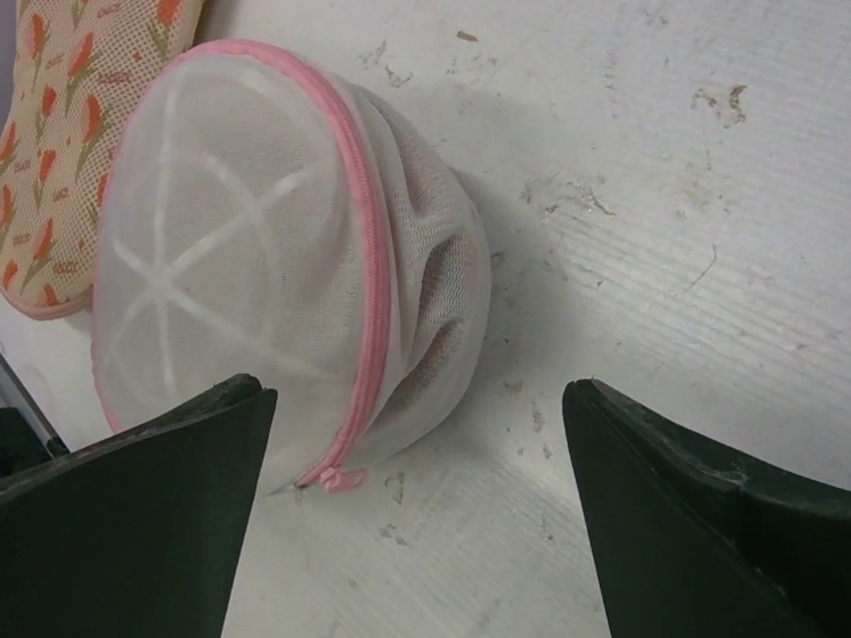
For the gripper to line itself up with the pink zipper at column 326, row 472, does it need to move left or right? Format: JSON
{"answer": "left"}
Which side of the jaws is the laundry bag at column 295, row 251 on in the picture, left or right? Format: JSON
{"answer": "left"}
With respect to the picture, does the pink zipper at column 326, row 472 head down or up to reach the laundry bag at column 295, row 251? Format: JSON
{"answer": "up"}
